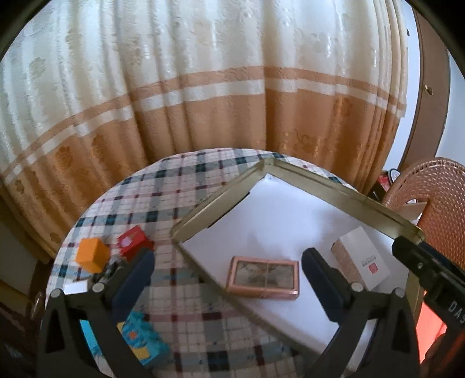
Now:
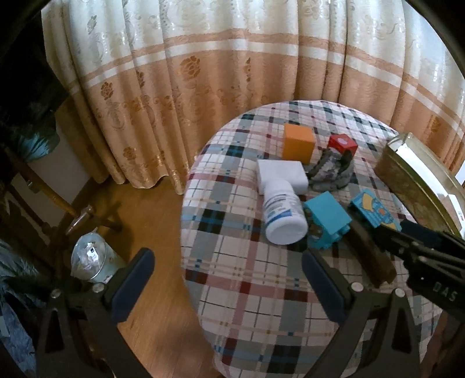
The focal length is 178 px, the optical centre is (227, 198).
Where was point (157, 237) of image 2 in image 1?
hidden
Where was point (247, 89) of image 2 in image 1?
[103, 171]
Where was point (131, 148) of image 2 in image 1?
[54, 233]
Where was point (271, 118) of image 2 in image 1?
[94, 219]
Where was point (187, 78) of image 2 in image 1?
[64, 170]
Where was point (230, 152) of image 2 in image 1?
[61, 272]
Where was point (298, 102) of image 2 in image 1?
[133, 177]
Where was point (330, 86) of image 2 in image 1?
[177, 133]
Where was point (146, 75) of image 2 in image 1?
[38, 172]
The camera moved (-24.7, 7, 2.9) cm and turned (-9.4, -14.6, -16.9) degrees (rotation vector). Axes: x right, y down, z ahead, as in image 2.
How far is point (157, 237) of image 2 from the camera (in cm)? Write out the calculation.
In image 1: hidden, so can't triangulate
Depth ≈ 82.0 cm
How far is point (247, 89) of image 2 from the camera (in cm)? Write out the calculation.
In image 1: (103, 171)
Lens distortion: too large to triangulate
Depth ≈ 42.9 cm
